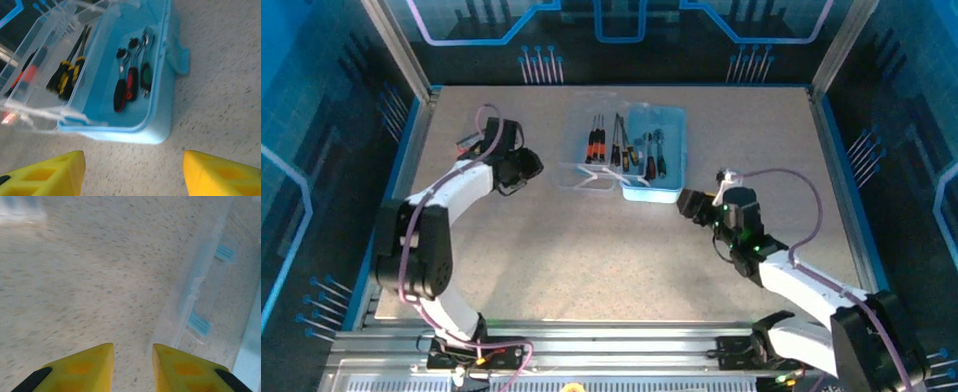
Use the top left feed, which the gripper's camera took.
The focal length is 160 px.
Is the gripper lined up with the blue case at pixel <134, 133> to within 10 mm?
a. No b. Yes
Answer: a
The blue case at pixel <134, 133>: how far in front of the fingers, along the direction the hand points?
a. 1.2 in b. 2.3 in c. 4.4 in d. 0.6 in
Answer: b
